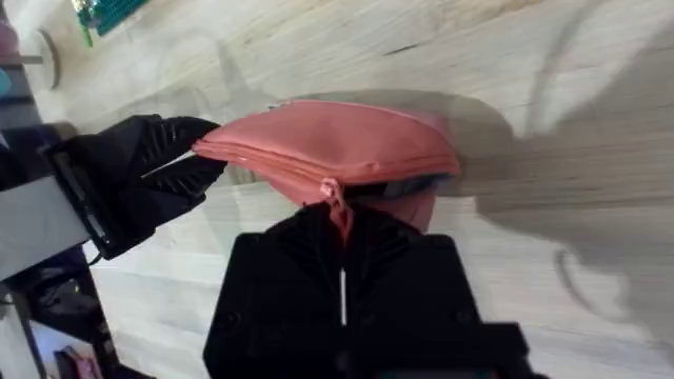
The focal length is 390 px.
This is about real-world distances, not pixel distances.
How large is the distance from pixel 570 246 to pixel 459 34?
169 millimetres

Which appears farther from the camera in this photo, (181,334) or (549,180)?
(181,334)

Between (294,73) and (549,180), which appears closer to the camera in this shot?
(549,180)

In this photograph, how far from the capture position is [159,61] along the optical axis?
492 millimetres

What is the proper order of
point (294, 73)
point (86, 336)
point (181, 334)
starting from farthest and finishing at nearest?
point (86, 336), point (181, 334), point (294, 73)

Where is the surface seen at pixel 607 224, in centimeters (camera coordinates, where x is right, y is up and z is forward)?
(17.4, -2.7, 25.3)

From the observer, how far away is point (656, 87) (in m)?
0.222

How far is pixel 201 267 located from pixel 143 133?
297 mm

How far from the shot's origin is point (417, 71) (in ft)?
0.986

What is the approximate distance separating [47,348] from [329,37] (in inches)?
68.33

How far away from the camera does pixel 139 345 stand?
76.0 cm

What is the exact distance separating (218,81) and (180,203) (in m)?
0.176

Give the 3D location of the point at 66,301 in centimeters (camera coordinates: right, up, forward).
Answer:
(-256.3, -109.7, 358.5)

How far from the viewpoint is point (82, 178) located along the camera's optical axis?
0.987 ft

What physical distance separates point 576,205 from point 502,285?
8.5 centimetres

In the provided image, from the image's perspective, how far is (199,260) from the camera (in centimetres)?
55.5

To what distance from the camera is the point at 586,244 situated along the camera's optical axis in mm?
263

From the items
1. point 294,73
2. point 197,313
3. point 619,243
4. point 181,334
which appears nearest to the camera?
point 619,243

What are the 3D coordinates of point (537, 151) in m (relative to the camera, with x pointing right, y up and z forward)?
(0.135, 0.023, 0.266)

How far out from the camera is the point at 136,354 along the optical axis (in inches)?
30.75

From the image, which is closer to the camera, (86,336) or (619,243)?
(619,243)

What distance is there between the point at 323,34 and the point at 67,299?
4293 millimetres

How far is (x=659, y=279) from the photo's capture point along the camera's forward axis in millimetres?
244
